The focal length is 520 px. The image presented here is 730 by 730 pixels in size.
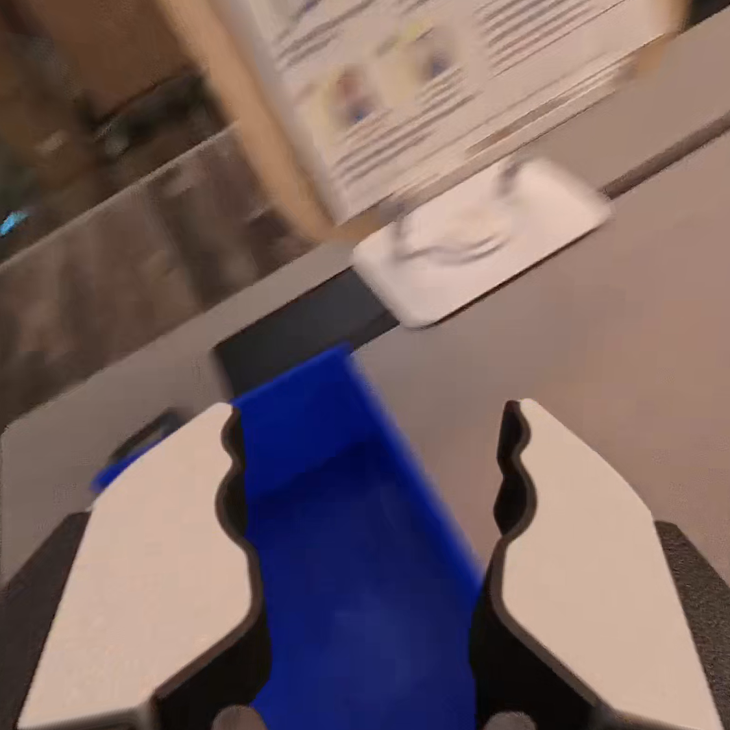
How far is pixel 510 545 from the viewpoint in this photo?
0.080 meters

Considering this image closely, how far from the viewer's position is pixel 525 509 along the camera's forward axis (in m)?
0.089

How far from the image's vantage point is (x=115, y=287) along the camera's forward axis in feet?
7.201

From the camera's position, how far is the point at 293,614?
0.370 m

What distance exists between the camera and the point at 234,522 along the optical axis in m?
0.090

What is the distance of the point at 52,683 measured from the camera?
0.194 ft

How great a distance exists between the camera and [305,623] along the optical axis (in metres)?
0.362

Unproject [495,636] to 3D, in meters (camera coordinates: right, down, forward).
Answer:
(0.018, 0.038, 0.066)

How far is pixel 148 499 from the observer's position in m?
0.090

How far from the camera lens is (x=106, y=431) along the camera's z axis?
0.562 meters
